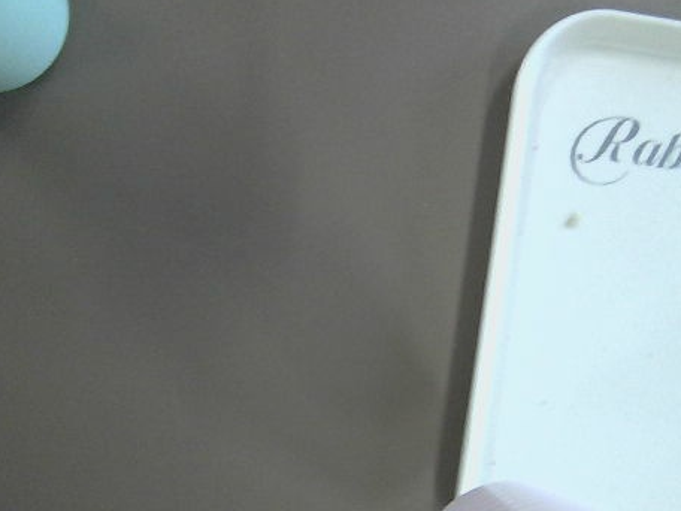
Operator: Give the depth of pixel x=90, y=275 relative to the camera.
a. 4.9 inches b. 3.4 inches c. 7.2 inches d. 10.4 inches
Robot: d
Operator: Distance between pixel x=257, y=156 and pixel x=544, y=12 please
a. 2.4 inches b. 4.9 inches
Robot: b
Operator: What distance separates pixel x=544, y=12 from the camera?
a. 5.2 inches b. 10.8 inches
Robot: b
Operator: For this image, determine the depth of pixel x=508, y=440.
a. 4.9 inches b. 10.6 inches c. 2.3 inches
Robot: b
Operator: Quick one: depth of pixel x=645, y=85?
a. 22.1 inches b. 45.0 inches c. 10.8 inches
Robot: c
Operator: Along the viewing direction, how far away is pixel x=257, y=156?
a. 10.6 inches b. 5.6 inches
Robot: a
